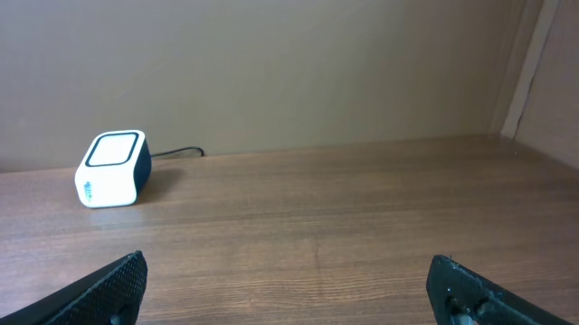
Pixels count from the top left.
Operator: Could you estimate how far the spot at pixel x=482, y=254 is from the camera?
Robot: Approx. 13.4 inches.
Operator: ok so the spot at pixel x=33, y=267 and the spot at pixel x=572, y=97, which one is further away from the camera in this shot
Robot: The spot at pixel x=572, y=97.
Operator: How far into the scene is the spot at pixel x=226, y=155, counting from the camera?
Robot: Approx. 24.6 inches.
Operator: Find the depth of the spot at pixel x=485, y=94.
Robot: Approx. 25.0 inches.
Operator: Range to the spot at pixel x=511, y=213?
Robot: Approx. 16.0 inches.
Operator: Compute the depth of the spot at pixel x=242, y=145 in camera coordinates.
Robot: Approx. 24.9 inches.
